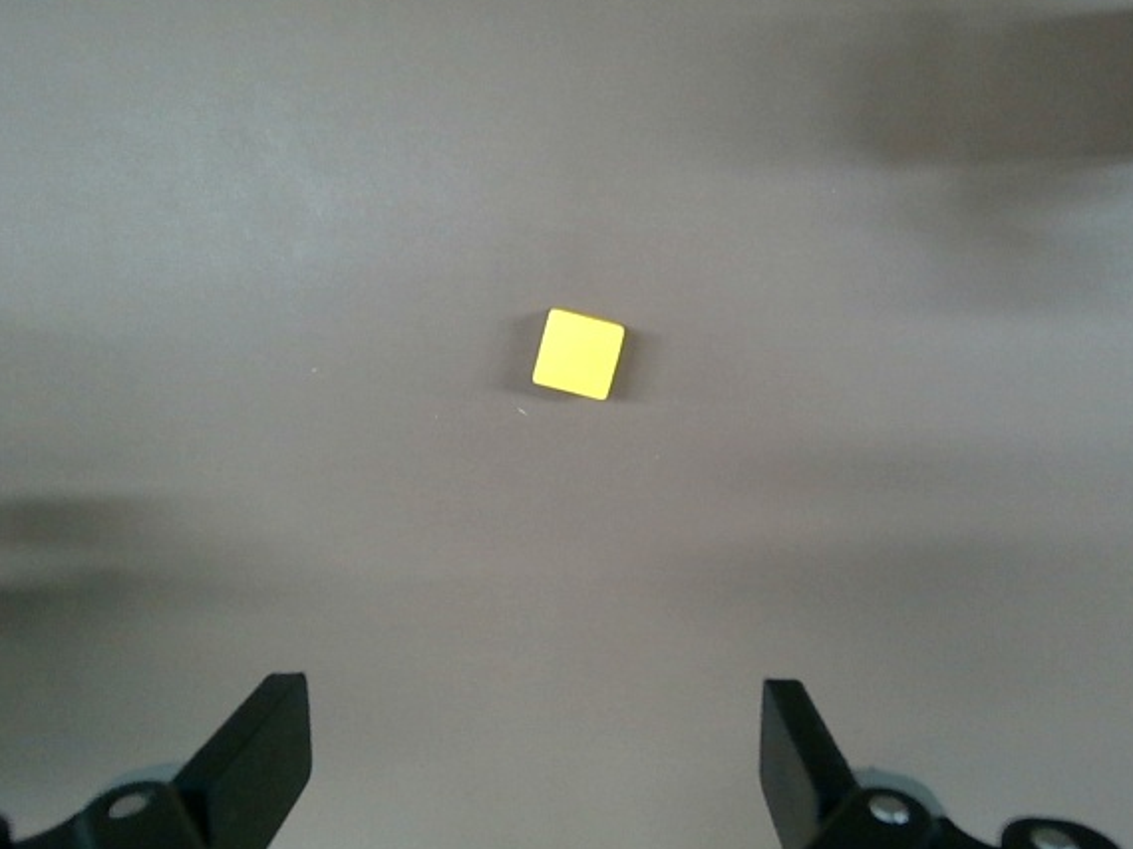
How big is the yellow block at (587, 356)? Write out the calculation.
Real span ≈ 5.1 cm
Edge pixels: (540, 344), (617, 364)
Span in pixels = √((617 - 540)² + (364 - 344)²) = 80 px
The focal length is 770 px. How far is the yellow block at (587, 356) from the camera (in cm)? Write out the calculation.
Distance = focal length × real span / span in pixels = 770 × 5.1 / 80 = 49.1 cm
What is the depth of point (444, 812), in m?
0.602
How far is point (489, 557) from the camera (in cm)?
56.9
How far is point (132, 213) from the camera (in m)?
0.527
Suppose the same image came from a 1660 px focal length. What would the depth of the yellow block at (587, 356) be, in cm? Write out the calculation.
Distance = focal length × real span / span in pixels = 1660 × 5.1 / 80 = 105.8 cm
